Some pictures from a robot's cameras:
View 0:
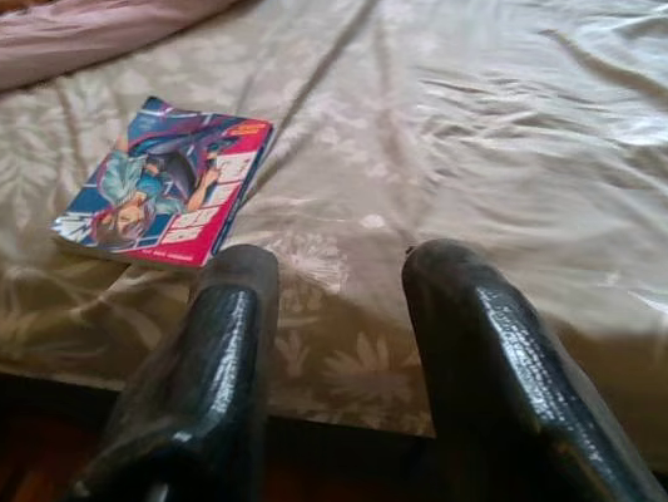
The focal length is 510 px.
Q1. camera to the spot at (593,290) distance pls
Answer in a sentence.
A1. Relative to the camera, the spot at (593,290) sits at a depth of 43 cm.

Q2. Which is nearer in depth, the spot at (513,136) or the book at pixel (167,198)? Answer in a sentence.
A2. In this photo, of the spot at (513,136) and the book at pixel (167,198), the one closer to the camera is the book at pixel (167,198).

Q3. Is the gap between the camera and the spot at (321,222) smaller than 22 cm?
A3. No.

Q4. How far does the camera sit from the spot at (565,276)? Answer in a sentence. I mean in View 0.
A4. The range from the camera to the spot at (565,276) is 44 cm.

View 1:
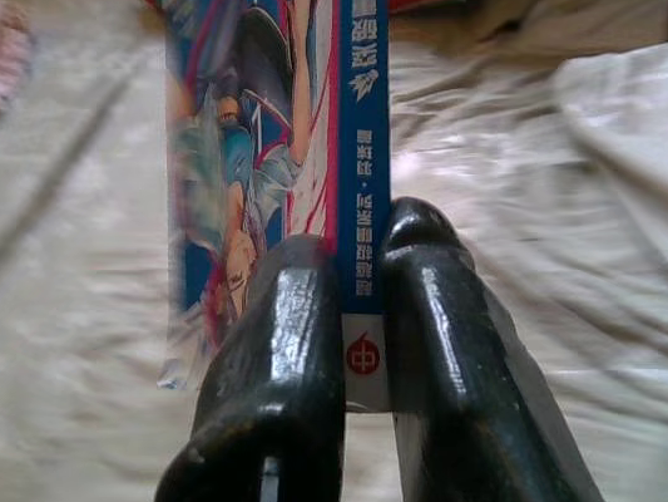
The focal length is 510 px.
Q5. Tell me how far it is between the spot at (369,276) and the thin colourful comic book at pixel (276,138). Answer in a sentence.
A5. As the crow flies, the spot at (369,276) to the thin colourful comic book at pixel (276,138) is 8 cm.

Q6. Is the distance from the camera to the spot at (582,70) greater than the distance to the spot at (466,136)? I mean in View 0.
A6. Yes.

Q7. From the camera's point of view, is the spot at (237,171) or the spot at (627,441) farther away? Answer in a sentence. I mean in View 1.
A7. Between the spot at (627,441) and the spot at (237,171), the object deeper in the scene is the spot at (627,441).

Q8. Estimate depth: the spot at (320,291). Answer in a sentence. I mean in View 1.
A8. The depth at the spot at (320,291) is 7 cm.

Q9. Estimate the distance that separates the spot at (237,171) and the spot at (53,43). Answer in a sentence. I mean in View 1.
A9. The straight-line distance between the spot at (237,171) and the spot at (53,43) is 101 cm.

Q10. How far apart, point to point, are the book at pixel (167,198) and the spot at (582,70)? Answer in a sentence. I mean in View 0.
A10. Measured point to point, the book at pixel (167,198) and the spot at (582,70) are 54 cm apart.

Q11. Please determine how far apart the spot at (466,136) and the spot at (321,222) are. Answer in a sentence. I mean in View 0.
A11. The distance separating the spot at (466,136) and the spot at (321,222) is roughly 21 cm.

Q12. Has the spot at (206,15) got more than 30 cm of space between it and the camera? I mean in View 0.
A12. Yes.

